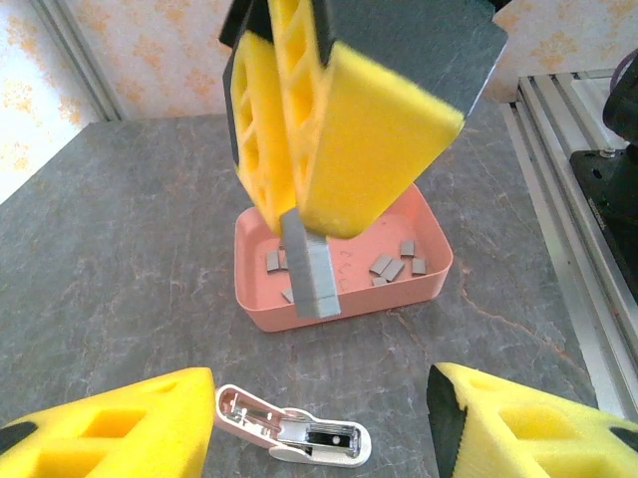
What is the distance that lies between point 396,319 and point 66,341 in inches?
12.12

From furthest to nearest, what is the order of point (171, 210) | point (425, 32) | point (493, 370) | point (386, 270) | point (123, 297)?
point (171, 210) > point (123, 297) > point (386, 270) > point (493, 370) > point (425, 32)

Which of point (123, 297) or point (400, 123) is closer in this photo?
point (400, 123)

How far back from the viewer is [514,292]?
333 millimetres

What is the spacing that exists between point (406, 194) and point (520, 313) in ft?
0.501

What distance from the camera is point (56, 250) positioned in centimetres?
46.8

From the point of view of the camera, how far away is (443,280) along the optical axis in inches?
12.60

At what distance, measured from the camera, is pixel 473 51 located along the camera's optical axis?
0.092m

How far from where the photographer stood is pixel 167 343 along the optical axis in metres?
0.350

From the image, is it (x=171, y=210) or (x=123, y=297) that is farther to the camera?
(x=171, y=210)

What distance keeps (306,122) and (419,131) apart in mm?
24

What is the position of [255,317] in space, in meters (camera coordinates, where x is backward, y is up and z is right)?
(-0.316, -0.062, -0.047)

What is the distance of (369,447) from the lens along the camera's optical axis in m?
0.260

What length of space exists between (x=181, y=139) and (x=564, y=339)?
1.864 feet

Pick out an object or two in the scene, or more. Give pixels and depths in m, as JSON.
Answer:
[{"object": "staples", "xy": [392, 266], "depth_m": 0.365}, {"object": "stapler", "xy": [294, 430], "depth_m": 0.260}, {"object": "pink tray", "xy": [400, 296], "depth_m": 0.323}]

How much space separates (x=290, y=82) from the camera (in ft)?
0.296

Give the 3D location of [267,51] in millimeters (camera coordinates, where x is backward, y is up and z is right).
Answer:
(-112, 54, -13)

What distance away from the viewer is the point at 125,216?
19.58 inches
